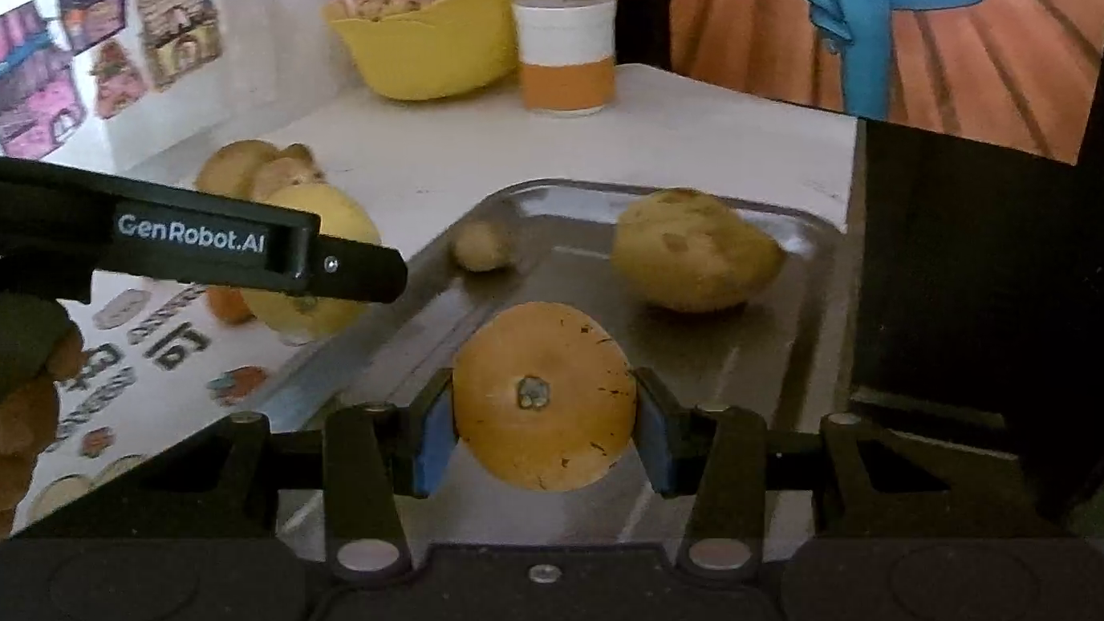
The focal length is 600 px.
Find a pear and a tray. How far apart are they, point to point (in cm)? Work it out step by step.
Pear: pixel (691, 250), depth ≈ 23.1 cm
Tray: pixel (811, 326), depth ≈ 23.5 cm
Gap across the image ≈ 6.4 cm
Depth gap = 23.5 - 23.1 = 0.4 cm
Straight-line distance = √(gap across the image² + depth gap²) = √(6.4² + 0.4²) = 6.4 cm
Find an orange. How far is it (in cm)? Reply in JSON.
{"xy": [545, 395], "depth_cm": 11.4}
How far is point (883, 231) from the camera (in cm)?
76.5
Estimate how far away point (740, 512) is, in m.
0.06
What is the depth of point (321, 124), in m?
0.53
